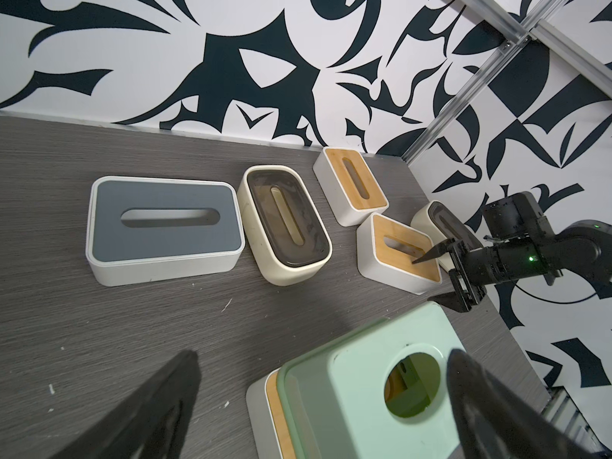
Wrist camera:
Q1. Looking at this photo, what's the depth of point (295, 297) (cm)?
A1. 44.6 centimeters

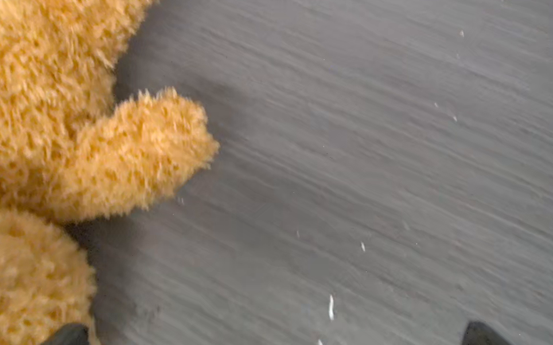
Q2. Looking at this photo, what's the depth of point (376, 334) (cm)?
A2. 21.1 centimeters

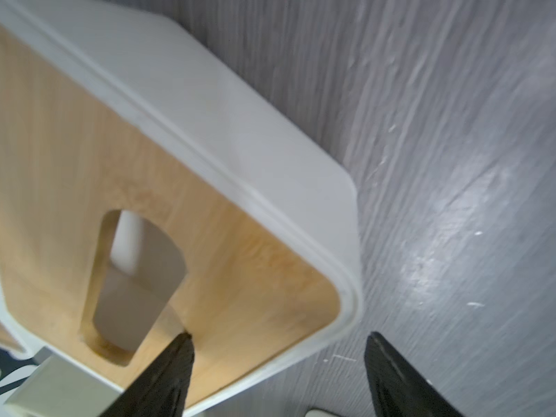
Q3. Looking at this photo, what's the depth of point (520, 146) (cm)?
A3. 8.1 centimeters

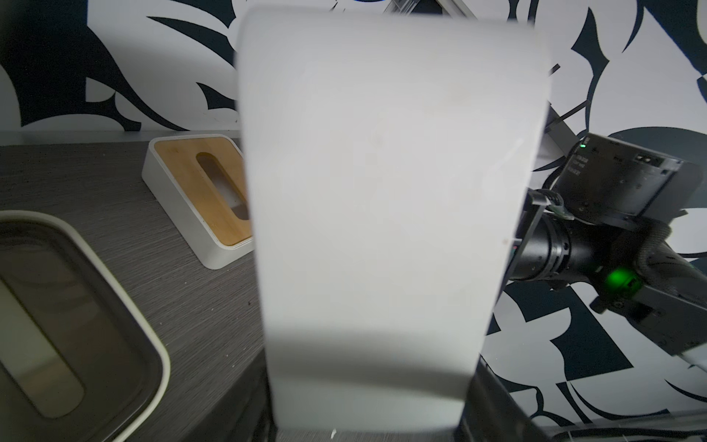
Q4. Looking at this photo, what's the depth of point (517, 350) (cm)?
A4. 65.4 centimeters

